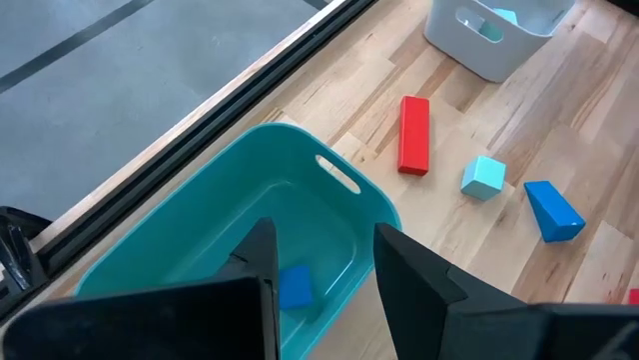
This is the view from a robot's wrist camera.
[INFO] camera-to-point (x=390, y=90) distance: 38.5 centimeters
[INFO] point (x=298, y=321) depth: 27.6 centimeters
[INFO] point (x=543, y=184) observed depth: 34.4 centimeters
